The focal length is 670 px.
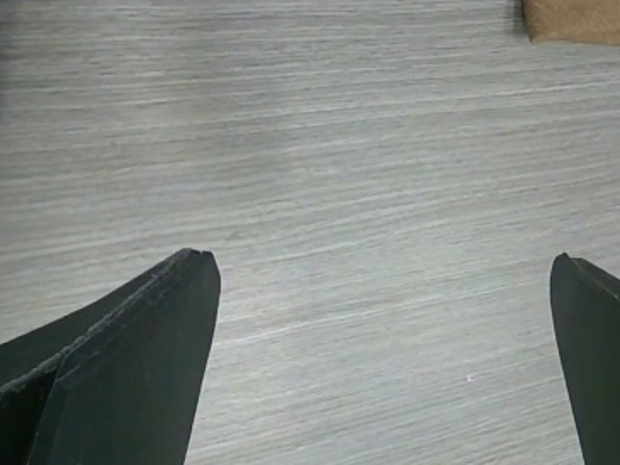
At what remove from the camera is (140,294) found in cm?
11.7

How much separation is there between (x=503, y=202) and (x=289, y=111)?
0.421 ft

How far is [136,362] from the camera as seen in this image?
4.19 inches

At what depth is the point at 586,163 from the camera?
364mm

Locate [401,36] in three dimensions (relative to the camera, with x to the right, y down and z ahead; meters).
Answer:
(0.045, -0.097, 0.321)

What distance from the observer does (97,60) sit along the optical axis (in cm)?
28.8

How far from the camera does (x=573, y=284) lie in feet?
0.41

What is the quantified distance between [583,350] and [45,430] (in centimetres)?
8.9

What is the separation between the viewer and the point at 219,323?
326 mm

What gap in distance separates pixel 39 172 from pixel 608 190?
0.30 metres

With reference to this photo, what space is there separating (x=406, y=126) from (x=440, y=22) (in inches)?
2.17

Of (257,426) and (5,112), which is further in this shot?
(257,426)

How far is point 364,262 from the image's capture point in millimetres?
339

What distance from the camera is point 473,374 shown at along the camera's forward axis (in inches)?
14.57

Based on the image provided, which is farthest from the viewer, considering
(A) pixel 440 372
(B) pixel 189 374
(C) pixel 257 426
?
(A) pixel 440 372

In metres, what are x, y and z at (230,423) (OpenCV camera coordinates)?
(-0.037, 0.092, 0.337)

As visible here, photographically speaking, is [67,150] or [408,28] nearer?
[67,150]

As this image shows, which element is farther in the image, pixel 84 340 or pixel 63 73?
pixel 63 73

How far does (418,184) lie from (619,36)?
0.480ft

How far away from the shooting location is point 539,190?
0.36 meters

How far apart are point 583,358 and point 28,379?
92mm

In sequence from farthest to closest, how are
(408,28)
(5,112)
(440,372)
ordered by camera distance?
(440,372), (408,28), (5,112)

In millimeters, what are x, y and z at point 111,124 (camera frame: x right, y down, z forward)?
(-84, -47, 295)
